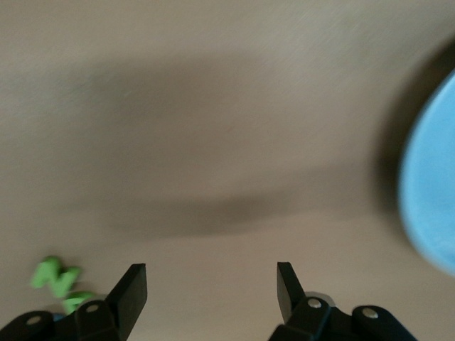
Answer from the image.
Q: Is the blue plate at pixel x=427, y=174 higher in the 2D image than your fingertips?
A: Yes.
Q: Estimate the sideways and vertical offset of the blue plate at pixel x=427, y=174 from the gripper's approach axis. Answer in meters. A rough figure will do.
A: You'd move 0.15 m right and 0.05 m up.
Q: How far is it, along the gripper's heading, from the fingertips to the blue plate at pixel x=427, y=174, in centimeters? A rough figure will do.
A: 3 cm along the approach axis.
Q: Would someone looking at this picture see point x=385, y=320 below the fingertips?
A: Yes.
